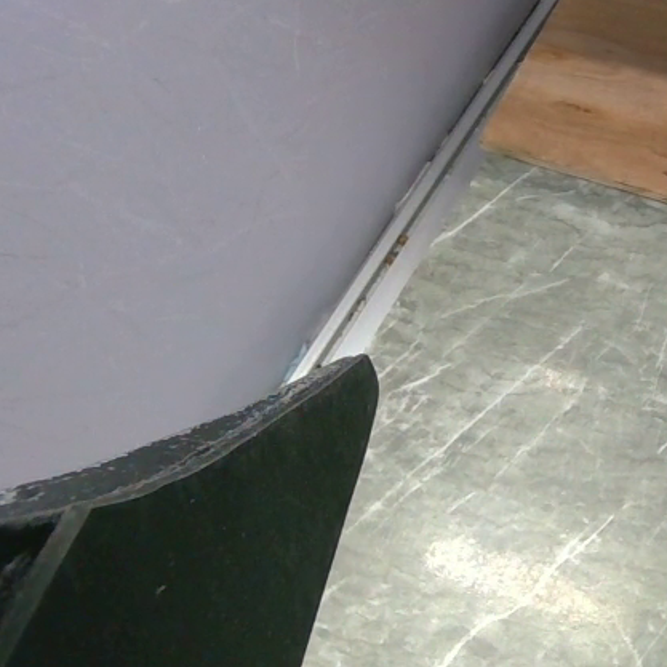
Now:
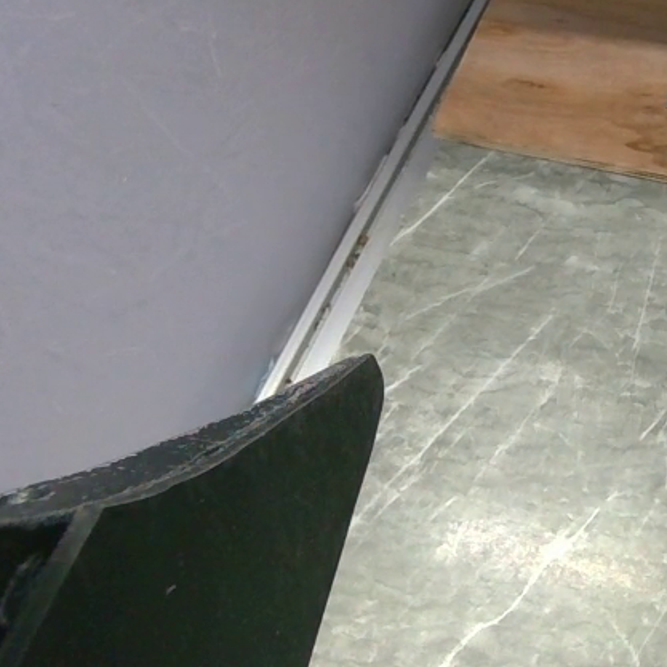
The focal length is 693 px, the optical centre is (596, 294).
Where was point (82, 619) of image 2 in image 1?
on the gripper
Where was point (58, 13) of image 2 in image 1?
out of view
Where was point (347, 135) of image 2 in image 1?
[399, 138]
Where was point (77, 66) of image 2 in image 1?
[180, 46]
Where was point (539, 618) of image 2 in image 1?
[548, 615]
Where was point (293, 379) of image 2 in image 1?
[324, 366]
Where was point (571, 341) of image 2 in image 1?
[598, 353]
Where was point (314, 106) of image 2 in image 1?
[374, 107]
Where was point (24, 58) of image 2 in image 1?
[139, 34]
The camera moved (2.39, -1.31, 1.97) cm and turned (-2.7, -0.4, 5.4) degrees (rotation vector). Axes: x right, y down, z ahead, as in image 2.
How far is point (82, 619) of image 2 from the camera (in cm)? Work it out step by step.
Match in image 1: it moves with the camera, so can't triangulate
Depth ≈ 6.4 cm
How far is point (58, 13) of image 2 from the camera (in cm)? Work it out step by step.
Match in image 1: out of view, so can't triangulate
Depth ≈ 29.8 cm
